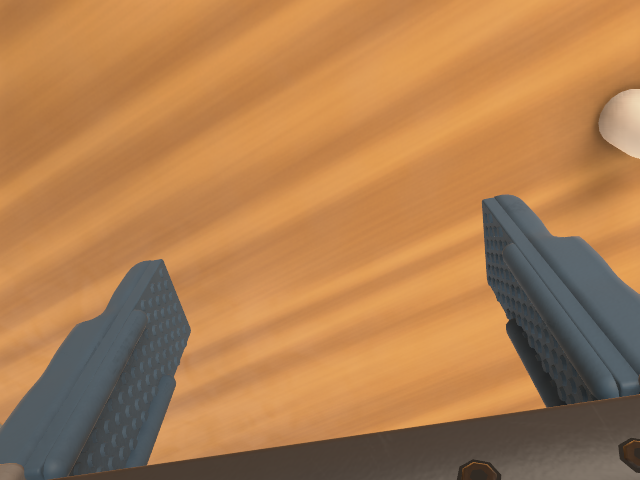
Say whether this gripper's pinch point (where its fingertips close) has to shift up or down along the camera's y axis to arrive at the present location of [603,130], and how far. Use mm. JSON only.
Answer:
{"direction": "up", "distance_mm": 78}

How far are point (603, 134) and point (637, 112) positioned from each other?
34mm

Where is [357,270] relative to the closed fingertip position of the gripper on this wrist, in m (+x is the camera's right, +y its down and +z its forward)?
(0.027, 0.014, 0.227)

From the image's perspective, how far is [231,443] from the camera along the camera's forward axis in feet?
1.554

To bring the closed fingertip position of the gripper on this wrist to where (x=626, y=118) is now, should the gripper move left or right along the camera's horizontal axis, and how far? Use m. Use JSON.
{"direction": "right", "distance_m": 0.175}

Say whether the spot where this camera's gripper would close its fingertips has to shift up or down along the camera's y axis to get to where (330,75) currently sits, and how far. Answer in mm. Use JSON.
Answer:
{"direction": "up", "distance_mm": 113}

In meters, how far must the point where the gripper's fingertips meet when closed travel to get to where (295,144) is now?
0.200

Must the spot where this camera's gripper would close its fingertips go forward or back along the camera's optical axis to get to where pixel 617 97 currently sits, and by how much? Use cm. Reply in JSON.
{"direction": "forward", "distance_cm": 15.4}

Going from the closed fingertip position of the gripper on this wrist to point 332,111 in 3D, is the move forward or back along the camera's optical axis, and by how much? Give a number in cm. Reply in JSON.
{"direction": "forward", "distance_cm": 17.4}

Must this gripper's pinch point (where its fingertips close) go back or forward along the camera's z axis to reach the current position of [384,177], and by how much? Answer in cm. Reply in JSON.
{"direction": "forward", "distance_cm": 19.2}

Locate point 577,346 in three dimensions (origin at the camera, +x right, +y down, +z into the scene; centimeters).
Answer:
(4.4, 1.8, 8.6)

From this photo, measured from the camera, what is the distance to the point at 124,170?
354 mm

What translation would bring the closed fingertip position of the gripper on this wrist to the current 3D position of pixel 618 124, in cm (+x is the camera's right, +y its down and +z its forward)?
(17.4, -7.7, 14.1)

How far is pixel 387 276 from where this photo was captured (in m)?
0.381

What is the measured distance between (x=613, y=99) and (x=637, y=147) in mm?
43

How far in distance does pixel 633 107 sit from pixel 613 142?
26mm

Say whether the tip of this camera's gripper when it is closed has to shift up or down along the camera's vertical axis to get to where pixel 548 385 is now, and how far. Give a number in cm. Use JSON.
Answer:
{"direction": "down", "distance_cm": 2.2}

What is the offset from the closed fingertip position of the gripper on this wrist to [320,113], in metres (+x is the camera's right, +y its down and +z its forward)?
(-0.002, -0.092, 0.175)

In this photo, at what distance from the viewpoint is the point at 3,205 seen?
0.372 m

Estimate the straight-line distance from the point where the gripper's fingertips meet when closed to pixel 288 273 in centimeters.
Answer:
23.4
